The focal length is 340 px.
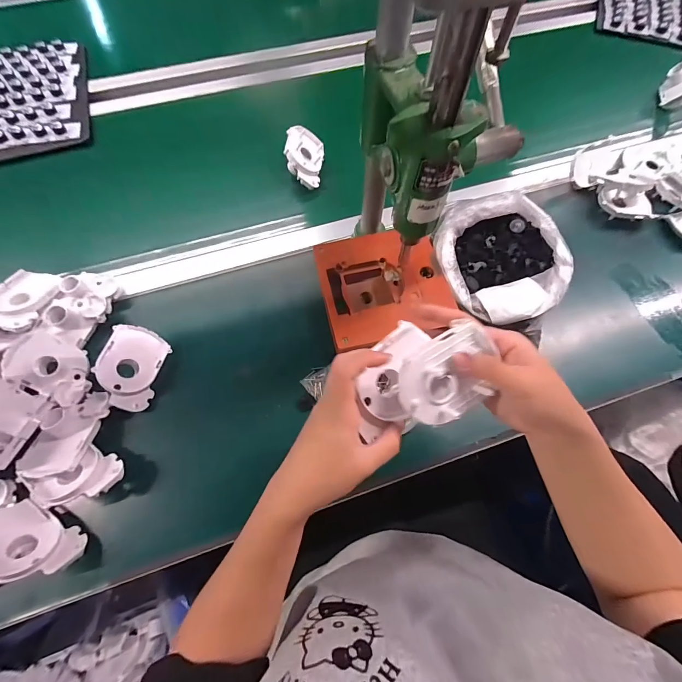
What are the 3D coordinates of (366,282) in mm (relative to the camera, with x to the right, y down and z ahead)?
(34, -77, 443)

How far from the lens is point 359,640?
0.24m

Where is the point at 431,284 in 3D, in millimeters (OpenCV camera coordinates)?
(112, -69, 417)

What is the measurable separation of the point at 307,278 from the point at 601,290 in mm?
437

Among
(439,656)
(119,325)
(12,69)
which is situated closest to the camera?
(439,656)

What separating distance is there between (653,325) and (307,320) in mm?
481

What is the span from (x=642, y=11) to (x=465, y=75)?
987mm

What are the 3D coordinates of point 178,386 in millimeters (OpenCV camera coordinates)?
(-213, 60, 440)

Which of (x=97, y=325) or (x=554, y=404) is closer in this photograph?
(x=554, y=404)

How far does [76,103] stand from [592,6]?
3.765 ft

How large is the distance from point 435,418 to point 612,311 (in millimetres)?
397

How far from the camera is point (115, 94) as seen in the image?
26.50 inches

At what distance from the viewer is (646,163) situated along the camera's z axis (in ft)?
1.88

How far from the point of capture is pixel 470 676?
0.750 ft

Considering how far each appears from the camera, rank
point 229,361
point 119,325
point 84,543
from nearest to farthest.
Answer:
point 84,543 → point 119,325 → point 229,361

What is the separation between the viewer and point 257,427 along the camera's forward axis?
18.72 inches

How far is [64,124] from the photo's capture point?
0.60 metres

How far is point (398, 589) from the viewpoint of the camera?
33.3 centimetres

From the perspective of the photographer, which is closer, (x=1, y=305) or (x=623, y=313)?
(x=1, y=305)

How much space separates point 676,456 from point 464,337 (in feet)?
1.89

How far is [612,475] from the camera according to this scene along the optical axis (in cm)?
27.5

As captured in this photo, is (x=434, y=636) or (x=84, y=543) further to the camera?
(x=84, y=543)

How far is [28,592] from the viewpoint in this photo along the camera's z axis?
1.092 ft
